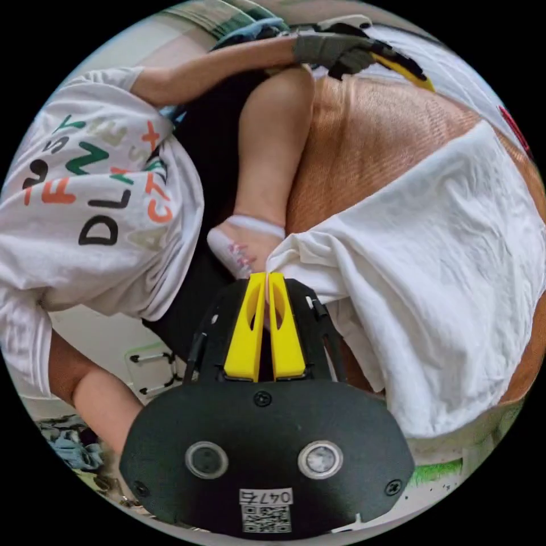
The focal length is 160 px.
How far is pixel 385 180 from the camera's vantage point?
137 millimetres
